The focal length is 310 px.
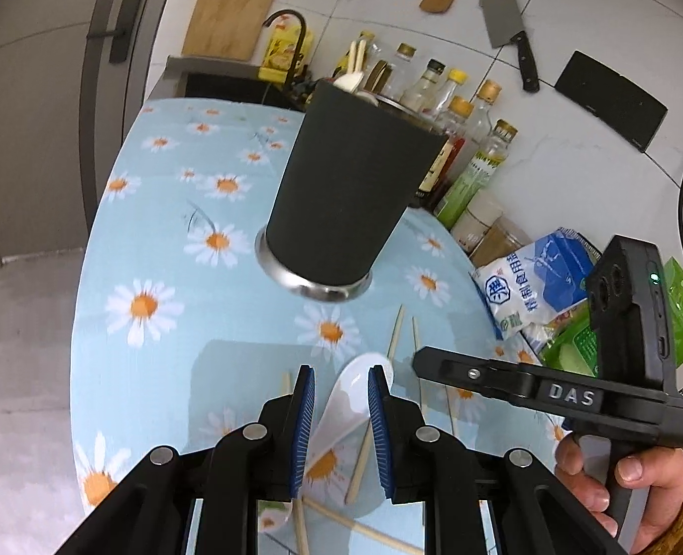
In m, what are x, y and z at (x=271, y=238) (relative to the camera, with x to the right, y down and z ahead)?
(-0.061, -0.035, 0.265)

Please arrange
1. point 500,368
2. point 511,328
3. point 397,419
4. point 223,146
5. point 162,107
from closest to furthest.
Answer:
1. point 397,419
2. point 500,368
3. point 511,328
4. point 223,146
5. point 162,107

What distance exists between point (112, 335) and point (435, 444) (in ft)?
0.68

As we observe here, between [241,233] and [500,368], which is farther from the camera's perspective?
[241,233]

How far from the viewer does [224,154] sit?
1.299 feet

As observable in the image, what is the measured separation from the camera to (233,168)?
37.4 centimetres

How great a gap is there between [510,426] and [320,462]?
19.3cm

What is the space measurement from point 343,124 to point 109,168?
1.26 meters

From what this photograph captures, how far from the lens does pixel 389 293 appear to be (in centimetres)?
30.9

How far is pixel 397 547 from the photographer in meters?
0.13

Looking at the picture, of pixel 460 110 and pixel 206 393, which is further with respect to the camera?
pixel 460 110

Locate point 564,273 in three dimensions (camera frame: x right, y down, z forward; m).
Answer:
(0.281, -0.010, 0.314)

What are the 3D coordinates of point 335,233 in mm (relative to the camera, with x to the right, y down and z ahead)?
(-4, -33, 230)

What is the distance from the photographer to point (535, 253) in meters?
0.34

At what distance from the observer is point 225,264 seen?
0.831 ft

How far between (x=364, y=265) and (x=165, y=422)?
0.667 ft

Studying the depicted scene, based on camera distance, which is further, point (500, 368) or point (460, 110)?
point (460, 110)

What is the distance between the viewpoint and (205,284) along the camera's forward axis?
229mm

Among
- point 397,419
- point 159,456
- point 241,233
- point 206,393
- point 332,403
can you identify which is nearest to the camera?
point 159,456

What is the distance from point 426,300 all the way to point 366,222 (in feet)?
0.46

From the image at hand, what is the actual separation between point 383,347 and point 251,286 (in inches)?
4.79

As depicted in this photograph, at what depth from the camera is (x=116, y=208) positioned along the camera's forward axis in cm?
24.6

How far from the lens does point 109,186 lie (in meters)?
0.26
